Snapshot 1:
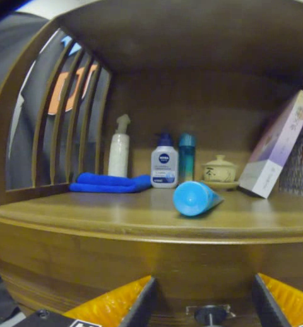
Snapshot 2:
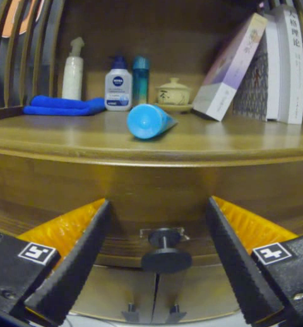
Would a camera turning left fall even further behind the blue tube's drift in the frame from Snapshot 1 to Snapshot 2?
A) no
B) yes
A) no
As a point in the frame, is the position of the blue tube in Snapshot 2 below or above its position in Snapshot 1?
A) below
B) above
B) above
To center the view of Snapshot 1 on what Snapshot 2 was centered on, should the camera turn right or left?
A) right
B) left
A) right
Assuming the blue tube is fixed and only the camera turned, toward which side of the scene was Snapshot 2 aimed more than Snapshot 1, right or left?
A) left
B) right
B) right
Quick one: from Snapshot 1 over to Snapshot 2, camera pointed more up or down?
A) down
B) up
A) down
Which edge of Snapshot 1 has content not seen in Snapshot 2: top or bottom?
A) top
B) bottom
A) top
